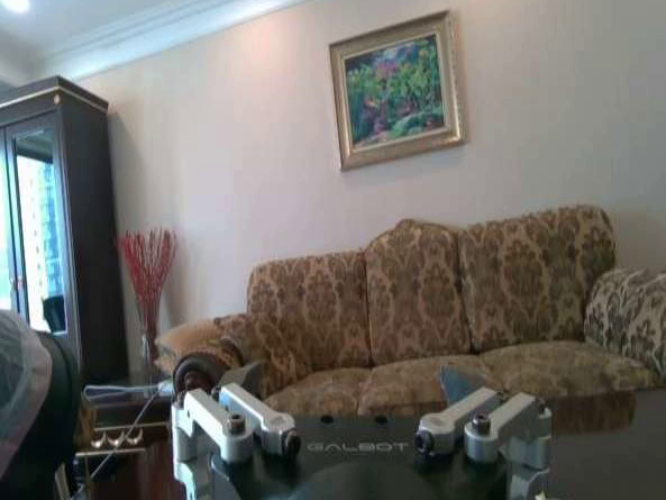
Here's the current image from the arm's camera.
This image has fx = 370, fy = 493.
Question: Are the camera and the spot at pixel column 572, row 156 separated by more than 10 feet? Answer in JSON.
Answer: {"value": false}

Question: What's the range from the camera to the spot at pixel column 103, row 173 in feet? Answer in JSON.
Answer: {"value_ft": 9.0}

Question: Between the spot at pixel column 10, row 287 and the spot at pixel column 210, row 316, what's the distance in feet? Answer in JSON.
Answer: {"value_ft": 4.6}

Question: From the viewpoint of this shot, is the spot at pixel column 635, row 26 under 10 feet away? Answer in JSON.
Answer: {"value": true}

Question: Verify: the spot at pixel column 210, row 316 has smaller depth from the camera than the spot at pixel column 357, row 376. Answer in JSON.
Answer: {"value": false}

